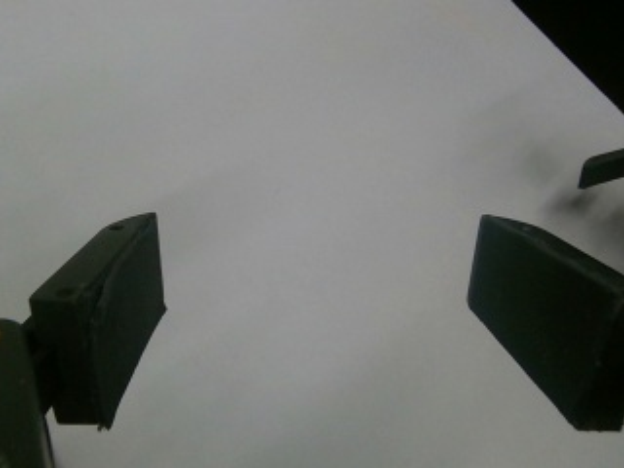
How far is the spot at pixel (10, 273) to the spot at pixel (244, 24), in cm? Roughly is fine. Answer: 23
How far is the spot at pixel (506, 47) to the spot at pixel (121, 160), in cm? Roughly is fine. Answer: 40
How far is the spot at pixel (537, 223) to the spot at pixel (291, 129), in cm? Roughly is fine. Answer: 21
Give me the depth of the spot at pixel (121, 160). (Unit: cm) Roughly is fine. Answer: 21
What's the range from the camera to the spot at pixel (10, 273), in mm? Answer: 170
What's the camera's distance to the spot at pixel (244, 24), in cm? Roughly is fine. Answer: 30
